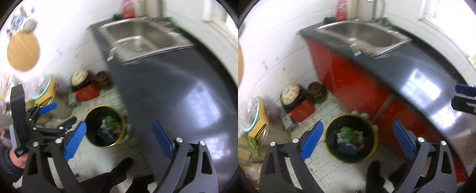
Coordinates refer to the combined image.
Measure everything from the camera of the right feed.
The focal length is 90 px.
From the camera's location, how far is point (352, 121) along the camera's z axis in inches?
19.99

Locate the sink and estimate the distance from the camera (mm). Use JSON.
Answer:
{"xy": [369, 35], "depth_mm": 540}

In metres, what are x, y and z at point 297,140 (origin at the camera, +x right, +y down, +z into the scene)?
(-0.057, 0.042, 0.065)

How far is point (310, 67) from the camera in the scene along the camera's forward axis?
2.693 ft

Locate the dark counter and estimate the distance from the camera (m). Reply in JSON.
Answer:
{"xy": [409, 69], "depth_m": 0.247}

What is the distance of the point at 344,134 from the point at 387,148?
0.494m

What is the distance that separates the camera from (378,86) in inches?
11.73

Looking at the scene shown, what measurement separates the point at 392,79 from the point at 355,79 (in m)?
0.194

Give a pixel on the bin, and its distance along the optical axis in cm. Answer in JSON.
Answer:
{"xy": [352, 137], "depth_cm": 52.9}

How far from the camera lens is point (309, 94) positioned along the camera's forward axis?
2.700 feet

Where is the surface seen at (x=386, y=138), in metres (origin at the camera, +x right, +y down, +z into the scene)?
(0.204, 0.296, 0.571)

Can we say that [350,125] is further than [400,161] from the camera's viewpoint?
No

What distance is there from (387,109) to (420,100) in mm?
161

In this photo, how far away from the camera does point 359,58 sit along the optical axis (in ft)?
0.835

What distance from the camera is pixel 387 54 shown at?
276 mm

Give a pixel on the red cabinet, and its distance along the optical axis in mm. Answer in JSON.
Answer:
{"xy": [357, 83], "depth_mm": 396}

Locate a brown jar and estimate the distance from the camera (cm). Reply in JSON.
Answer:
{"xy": [316, 93], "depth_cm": 82.7}

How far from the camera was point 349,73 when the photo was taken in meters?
0.389

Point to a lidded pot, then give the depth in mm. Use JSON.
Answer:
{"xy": [292, 95], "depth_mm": 637}

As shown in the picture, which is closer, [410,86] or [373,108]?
[410,86]

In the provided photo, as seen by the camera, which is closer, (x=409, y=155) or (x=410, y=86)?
(x=409, y=155)

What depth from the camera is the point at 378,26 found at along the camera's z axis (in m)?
0.459

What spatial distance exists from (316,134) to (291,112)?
31.24 inches
